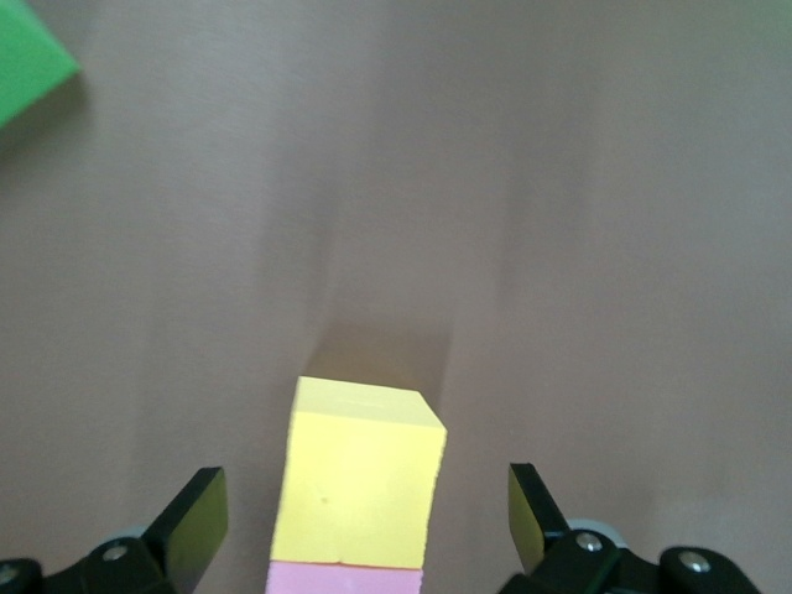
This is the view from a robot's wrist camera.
If the yellow block at (x=366, y=444) started tipping sideways toward the green block at (x=34, y=62), which side of the yellow block at (x=366, y=444), left or right as the camera sees it, would need a brace? left
In image pixel coordinates, with x growing rightward, does the green block at (x=34, y=62) have a smaller x value than the yellow block at (x=366, y=444)? yes
